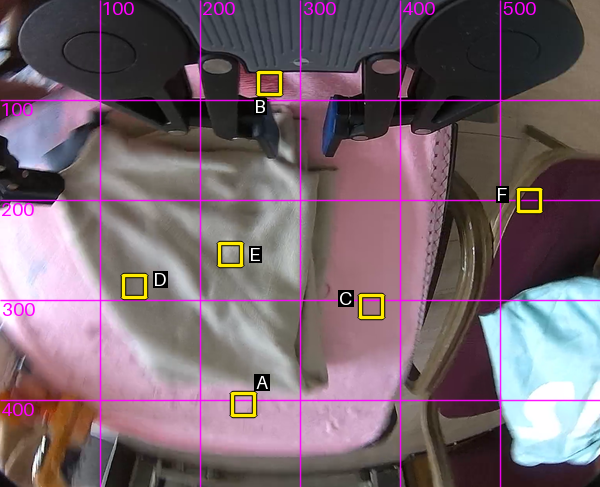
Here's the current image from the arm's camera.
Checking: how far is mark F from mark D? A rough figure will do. 0.31 m.
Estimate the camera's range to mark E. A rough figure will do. 0.19 m.
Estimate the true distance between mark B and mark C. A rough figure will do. 0.20 m.
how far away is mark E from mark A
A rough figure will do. 0.26 m.
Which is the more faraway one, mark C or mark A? Mark A.
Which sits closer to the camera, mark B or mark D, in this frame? Mark B.
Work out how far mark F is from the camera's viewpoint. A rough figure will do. 0.17 m.
